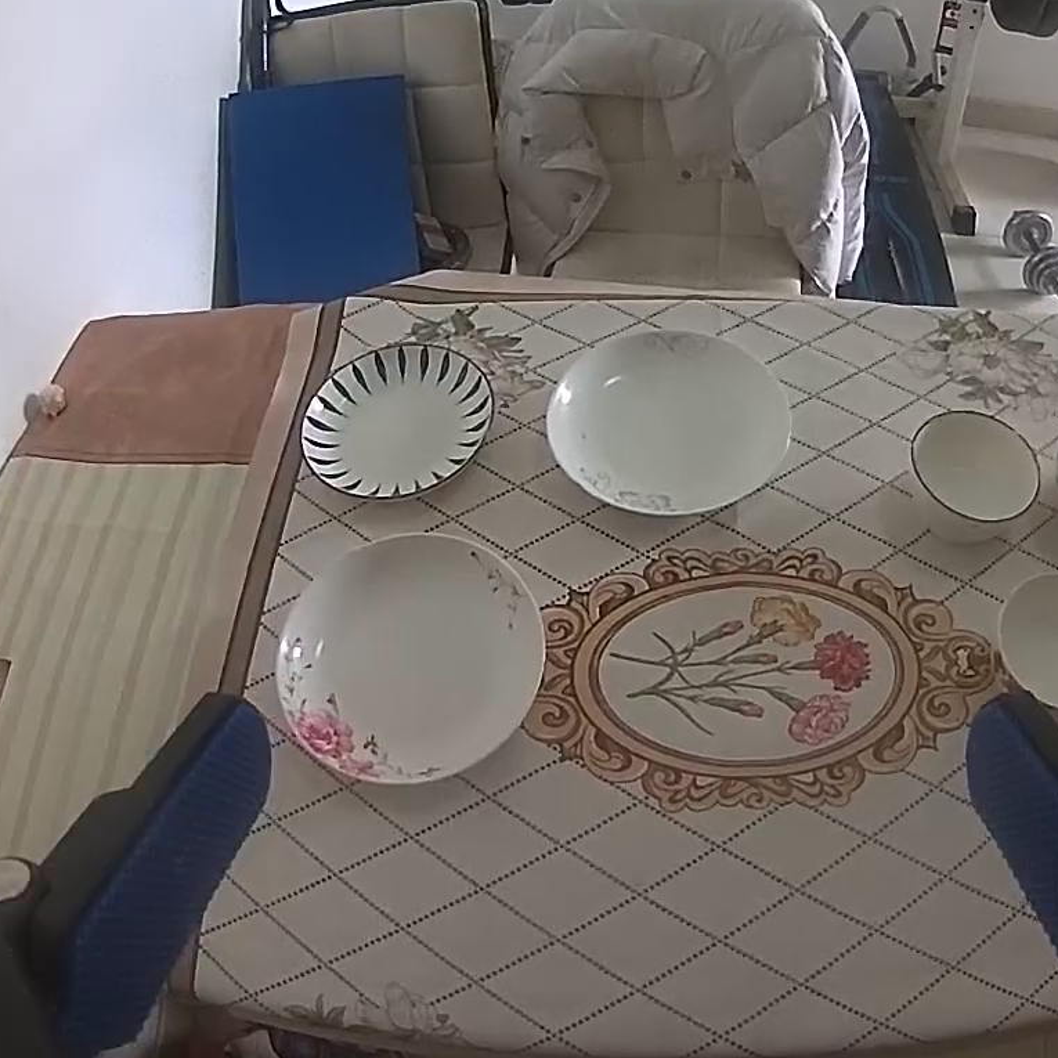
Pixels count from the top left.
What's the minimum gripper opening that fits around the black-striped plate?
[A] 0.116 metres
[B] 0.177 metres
B
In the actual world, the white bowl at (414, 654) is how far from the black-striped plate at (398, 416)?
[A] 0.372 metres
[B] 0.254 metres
B
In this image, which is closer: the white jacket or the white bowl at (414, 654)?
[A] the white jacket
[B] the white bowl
B
